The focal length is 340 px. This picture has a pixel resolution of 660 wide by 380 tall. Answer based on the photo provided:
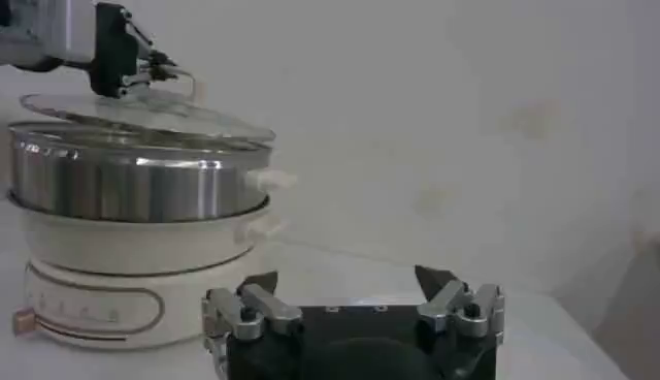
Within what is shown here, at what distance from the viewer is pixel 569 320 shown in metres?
0.57

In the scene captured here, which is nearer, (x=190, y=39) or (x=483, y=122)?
(x=483, y=122)

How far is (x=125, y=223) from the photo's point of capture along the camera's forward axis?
1.052 ft

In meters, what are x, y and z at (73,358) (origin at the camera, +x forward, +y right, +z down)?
(0.350, -0.270, 0.167)

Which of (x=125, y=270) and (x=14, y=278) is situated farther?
(x=14, y=278)

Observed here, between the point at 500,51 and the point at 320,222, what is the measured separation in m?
0.46

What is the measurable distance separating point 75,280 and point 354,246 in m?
0.48

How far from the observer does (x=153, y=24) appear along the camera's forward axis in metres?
0.73

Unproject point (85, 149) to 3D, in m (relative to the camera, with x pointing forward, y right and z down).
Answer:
(0.309, -0.228, -0.043)

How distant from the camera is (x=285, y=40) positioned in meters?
0.67

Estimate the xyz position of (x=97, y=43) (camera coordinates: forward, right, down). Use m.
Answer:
(0.364, -0.255, -0.164)

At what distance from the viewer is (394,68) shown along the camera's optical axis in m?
0.63

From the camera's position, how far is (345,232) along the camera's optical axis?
71.0 cm

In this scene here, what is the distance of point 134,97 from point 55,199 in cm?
16.9

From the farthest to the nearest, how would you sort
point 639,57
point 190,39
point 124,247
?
point 190,39
point 639,57
point 124,247

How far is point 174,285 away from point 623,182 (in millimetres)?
714

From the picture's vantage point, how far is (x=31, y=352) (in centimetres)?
35.2

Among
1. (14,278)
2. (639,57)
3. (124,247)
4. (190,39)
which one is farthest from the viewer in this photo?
(190,39)

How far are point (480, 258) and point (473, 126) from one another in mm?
253

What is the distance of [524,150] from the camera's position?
1.996 feet

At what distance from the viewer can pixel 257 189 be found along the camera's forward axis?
40.7 cm

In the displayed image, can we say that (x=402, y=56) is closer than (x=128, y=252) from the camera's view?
No

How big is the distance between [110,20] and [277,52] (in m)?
0.34
